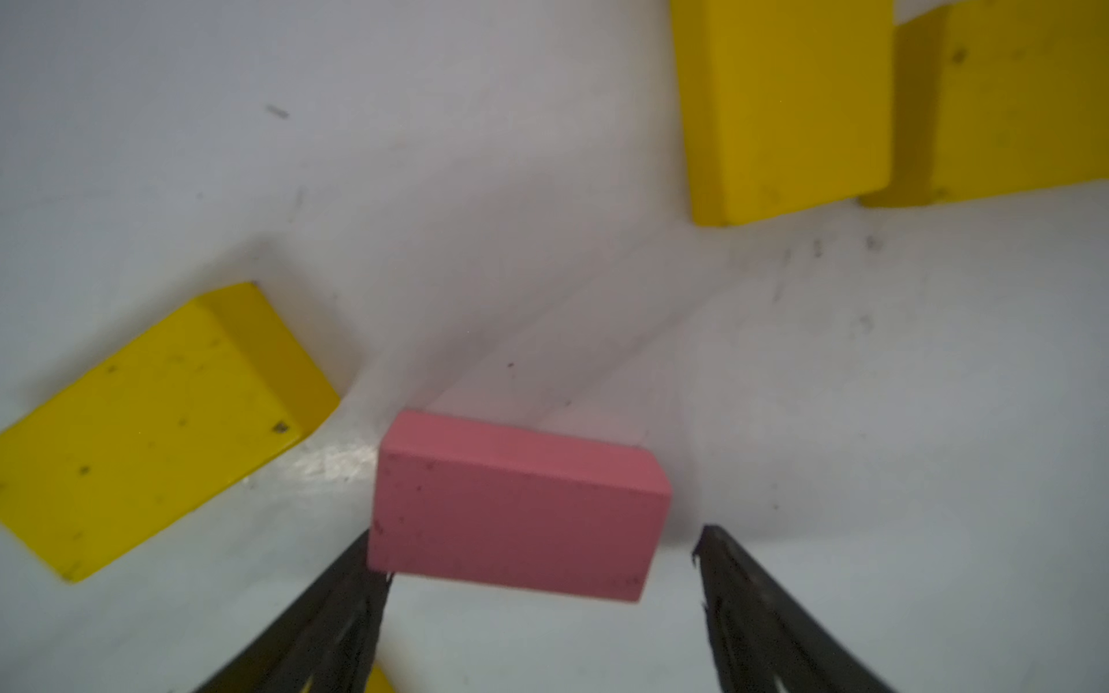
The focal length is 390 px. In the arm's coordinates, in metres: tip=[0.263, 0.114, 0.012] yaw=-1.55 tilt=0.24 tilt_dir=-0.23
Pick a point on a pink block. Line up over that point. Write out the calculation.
Pink block: pixel (506, 506)
Going straight down, the gripper lands at: (542, 537)
Offset right in the picture ~ -0.009 m
Offset up in the picture ~ 0.023 m
Picture right, in the arm's axes = (cos(yaw), sin(yaw)) = (cos(-1.55), sin(-1.55)) = (0.021, -1.000)
Picture up, in the arm's axes = (-sin(yaw), cos(yaw)) = (1.000, 0.021)
Move = offset right * picture right + offset up * picture up = -0.009 * (0.021, -1.000) + 0.023 * (1.000, 0.021) = (0.023, 0.009) m
Target = tip + move = (0.263, 0.114) + (0.023, 0.009) = (0.286, 0.123) m
Length of the move = sqrt(0.023**2 + 0.009**2) = 0.025 m
Lined up to begin with (within 0.02 m)? 0.025 >= 0.02, so no
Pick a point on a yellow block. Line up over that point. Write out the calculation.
Yellow block: pixel (214, 393)
Going straight down, the gripper lands at: (542, 537)
Offset right in the picture ~ -0.061 m
Offset up in the picture ~ 0.044 m
Picture right, in the arm's axes = (cos(yaw), sin(yaw)) = (cos(-1.55), sin(-1.55)) = (0.021, -1.000)
Picture up, in the arm's axes = (-sin(yaw), cos(yaw)) = (1.000, 0.021)
Move = offset right * picture right + offset up * picture up = -0.061 * (0.021, -1.000) + 0.044 * (1.000, 0.021) = (0.043, 0.062) m
Target = tip + move = (0.263, 0.114) + (0.043, 0.062) = (0.306, 0.176) m
Length of the move = sqrt(0.043**2 + 0.062**2) = 0.075 m
Lined up to begin with (within 0.02 m)? 0.075 >= 0.02, so no
